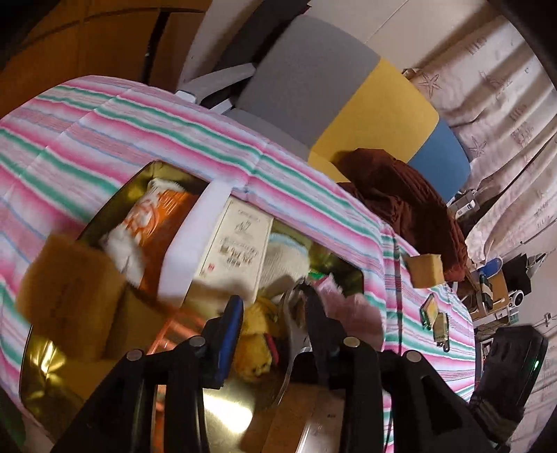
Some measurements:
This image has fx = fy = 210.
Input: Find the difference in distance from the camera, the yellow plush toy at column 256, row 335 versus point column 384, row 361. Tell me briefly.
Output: About 86 millimeters further away.
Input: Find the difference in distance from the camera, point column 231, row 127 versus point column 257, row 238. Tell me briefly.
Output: About 148 millimeters further away.
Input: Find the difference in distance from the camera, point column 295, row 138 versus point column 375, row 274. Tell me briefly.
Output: About 493 millimeters further away.
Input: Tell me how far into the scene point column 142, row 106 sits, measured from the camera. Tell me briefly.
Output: Roughly 270 millimeters.
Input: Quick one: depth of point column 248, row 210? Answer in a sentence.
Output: It's 206 millimeters away.
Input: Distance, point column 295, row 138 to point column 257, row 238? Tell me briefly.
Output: approx 767 millimeters
